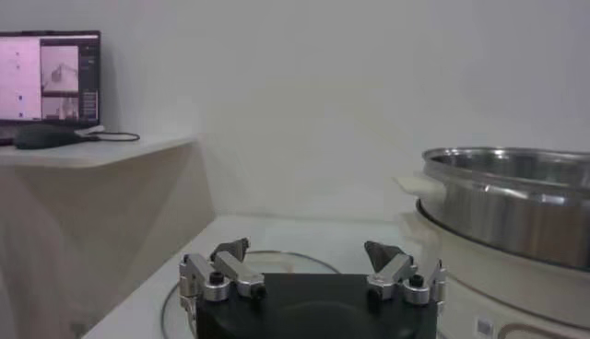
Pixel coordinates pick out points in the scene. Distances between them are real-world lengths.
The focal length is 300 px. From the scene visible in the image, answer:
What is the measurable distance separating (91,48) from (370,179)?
30.66 inches

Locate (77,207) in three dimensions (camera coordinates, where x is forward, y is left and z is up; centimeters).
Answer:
(89.9, 65.4, -11.0)

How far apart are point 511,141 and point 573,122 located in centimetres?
11.9

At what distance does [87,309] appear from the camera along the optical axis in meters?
0.976

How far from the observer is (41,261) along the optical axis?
969 mm

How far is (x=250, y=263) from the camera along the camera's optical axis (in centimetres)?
56.6

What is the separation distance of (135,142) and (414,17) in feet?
2.155

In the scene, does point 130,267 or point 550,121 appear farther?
point 130,267

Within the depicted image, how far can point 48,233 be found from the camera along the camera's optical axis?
940 mm

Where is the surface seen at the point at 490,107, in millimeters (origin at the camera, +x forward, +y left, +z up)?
(664, -430, 140)

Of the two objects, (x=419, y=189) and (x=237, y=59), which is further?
(x=237, y=59)

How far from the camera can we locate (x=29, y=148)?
52.2 cm

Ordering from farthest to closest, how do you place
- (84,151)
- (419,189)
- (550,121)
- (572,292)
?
1. (550,121)
2. (84,151)
3. (419,189)
4. (572,292)

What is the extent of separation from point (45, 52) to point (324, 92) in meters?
0.736

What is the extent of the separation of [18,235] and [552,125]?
1.511 m

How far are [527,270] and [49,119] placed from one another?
103.7 cm

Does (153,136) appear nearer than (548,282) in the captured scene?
No

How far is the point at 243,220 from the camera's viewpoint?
76.5 cm

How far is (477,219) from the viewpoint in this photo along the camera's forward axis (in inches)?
12.34

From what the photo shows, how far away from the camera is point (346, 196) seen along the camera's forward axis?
76.0 centimetres

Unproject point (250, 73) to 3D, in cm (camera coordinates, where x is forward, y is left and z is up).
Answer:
(74.3, 11.3, 23.9)

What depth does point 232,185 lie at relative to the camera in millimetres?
803

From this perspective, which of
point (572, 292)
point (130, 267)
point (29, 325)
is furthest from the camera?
point (29, 325)
